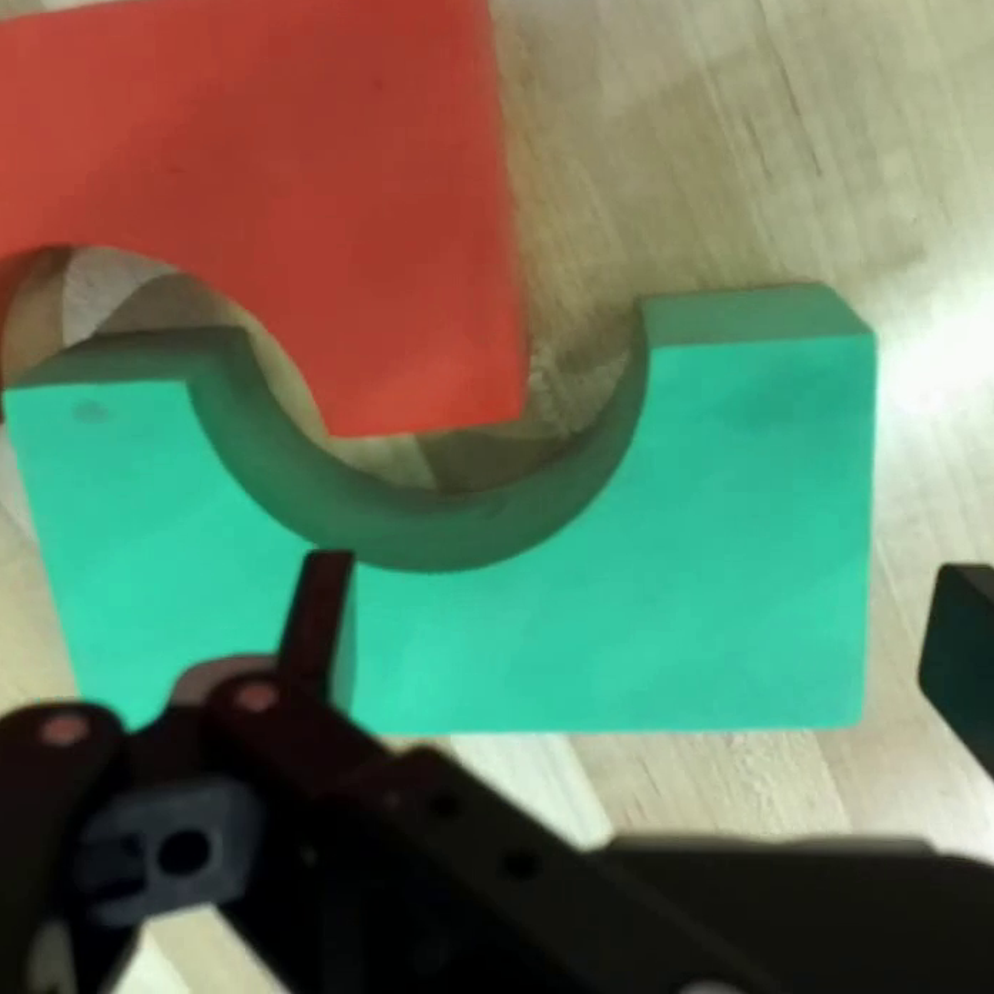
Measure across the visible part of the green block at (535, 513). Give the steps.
True size ≈ 14.9 cm
Edges: (36, 526), (870, 505)
Apparent size = √((870 − 36)² + (526 − 505)²) = 834 px
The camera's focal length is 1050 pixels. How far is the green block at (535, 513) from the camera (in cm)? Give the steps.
Distance = focal length × true size ÷ apparent size = 1050 × 14.9 ÷ 834 = 18.8 cm
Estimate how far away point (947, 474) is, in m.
0.209
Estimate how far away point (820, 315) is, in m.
0.178
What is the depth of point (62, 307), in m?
0.219
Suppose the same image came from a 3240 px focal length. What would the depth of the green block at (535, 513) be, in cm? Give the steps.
Distance = focal length × true size ÷ apparent size = 3240 × 14.9 ÷ 834 = 57.9 cm
